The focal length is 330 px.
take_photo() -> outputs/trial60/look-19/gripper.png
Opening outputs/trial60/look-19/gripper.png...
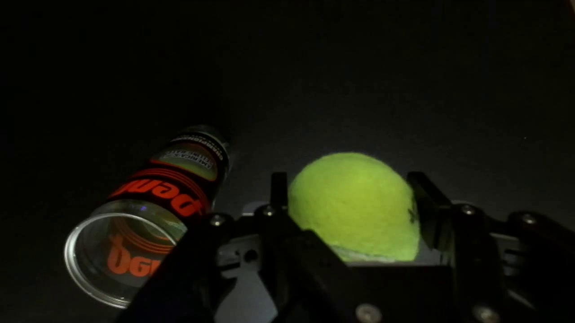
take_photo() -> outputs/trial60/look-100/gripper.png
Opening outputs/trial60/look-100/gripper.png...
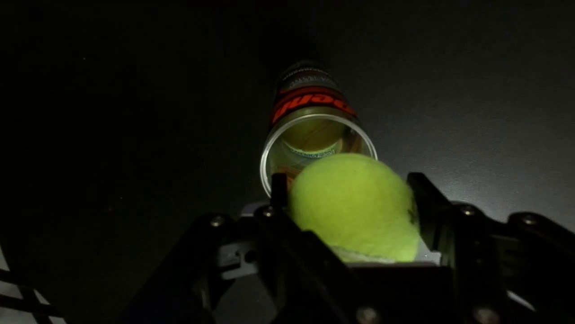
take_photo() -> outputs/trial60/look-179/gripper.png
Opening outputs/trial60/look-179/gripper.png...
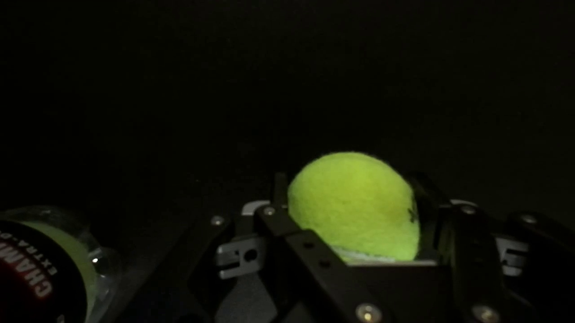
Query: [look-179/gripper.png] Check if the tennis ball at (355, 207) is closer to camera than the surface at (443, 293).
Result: no
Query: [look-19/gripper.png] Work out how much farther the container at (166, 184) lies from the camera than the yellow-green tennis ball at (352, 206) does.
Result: about 11.2 cm
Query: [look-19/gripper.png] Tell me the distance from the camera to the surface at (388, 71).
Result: about 37.5 cm
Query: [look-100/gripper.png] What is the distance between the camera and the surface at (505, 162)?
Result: about 45.0 cm
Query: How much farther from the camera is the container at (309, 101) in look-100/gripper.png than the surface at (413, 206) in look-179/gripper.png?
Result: 8.1 cm
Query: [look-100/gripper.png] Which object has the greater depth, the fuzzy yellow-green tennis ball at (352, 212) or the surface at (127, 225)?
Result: the surface at (127, 225)
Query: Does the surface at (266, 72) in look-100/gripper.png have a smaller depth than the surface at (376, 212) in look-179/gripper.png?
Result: no
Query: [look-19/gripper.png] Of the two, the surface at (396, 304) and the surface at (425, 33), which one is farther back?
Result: the surface at (425, 33)
